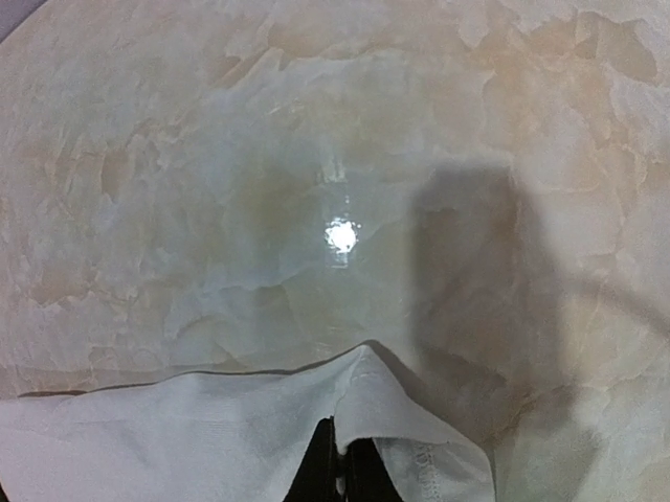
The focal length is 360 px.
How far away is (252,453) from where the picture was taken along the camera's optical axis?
4.49 inches

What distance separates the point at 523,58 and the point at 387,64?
0.148 ft

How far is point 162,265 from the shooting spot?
0.383ft

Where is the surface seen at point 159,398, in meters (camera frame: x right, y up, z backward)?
(-0.068, -0.057, -0.117)

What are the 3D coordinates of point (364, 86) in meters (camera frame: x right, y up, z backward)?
(0.009, 0.051, -0.103)

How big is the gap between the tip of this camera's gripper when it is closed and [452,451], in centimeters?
4.0

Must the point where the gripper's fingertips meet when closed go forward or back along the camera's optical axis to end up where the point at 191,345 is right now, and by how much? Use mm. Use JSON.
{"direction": "forward", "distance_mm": 22}

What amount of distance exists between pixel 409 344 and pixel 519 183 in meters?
0.058

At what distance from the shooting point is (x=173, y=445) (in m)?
0.118

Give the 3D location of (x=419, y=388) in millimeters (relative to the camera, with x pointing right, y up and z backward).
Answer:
(25, -42, -102)

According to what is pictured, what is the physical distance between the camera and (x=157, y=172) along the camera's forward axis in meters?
0.117

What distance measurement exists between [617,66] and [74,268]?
22.7 cm

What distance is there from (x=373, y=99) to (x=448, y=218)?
0.139 feet

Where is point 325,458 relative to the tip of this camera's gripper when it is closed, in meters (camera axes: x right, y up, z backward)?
(-0.004, 0.006, 0.023)

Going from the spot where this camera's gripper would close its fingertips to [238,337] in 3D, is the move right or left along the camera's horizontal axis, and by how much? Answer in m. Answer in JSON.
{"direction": "left", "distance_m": 0.034}

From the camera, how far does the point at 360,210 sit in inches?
4.09

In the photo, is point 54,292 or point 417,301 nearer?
point 417,301

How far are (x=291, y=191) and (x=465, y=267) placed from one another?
0.056m

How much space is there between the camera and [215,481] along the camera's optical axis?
0.116 m

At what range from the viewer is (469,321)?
9.9 centimetres

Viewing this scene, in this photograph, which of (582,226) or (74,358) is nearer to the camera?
(582,226)

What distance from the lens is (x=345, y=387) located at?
0.104 metres

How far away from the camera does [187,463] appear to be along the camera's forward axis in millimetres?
117

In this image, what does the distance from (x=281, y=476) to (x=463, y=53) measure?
0.158 m
